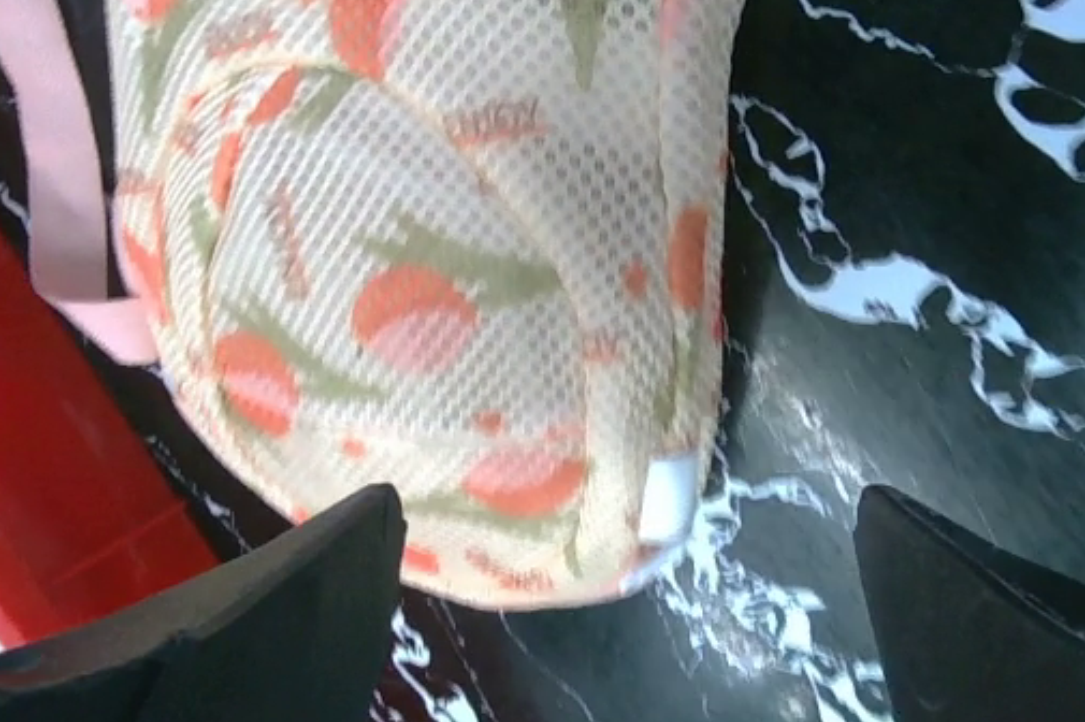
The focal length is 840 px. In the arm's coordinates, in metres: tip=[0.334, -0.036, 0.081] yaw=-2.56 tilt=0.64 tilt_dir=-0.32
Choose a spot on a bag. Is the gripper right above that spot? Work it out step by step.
Bag: at (422, 97)
Going straight down, the gripper lands at: (707, 412)
Offset right in the image ≈ -0.053 m
Offset up in the image ≈ 0.066 m
Image right, in the arm's axes = (cos(yaw), sin(yaw)) = (cos(-2.56), sin(-2.56)) = (-0.836, -0.549)
Image up, in the arm's axes = (-sin(yaw), cos(yaw)) = (0.549, -0.836)
Move = offset right × image right + offset up × image up = -0.053 × (-0.836, -0.549) + 0.066 × (0.549, -0.836) = (0.081, -0.026) m
Goal = tip + move = (0.334, -0.036) + (0.081, -0.026) = (0.415, -0.062) m
Length of the move = √(0.081² + (-0.026)²) = 0.085 m
Lined up (within 0.02 m)? 0.085 ≥ 0.02, so no
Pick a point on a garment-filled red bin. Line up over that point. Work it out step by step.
Garment-filled red bin: at (63, 527)
Going straight down, the gripper lands at: (707, 412)
Offset right in the image ≈ -0.209 m
Offset up in the image ≈ -0.067 m
Image right, in the arm's axes = (cos(yaw), sin(yaw)) = (cos(-2.56), sin(-2.56)) = (-0.836, -0.549)
Image up, in the arm's axes = (-sin(yaw), cos(yaw)) = (0.549, -0.836)
Move = offset right × image right + offset up × image up = -0.209 × (-0.836, -0.549) + (-0.067) × (0.549, -0.836) = (0.138, 0.171) m
Goal = tip + move = (0.334, -0.036) + (0.138, 0.171) = (0.472, 0.135) m
Length of the move = √(0.138² + 0.171²) = 0.220 m
Lined up to begin with (within 0.02 m)? 0.220 ≥ 0.02, so no
